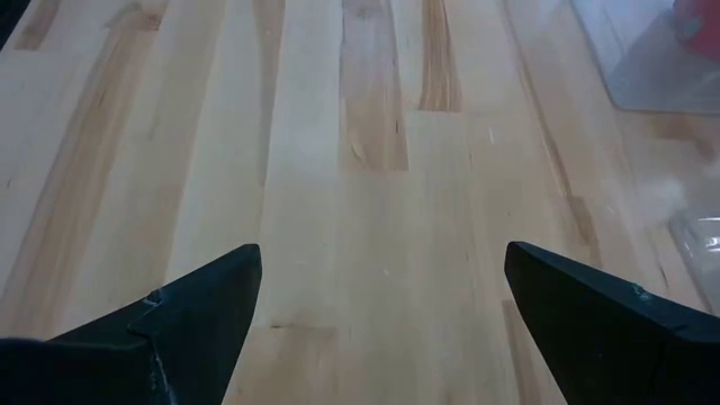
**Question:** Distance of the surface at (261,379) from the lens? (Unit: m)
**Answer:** 0.169 meters

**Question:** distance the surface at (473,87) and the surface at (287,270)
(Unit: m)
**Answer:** 0.184 meters

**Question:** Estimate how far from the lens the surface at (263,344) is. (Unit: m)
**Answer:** 0.176 meters

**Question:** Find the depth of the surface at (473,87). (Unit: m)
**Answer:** 0.264 meters

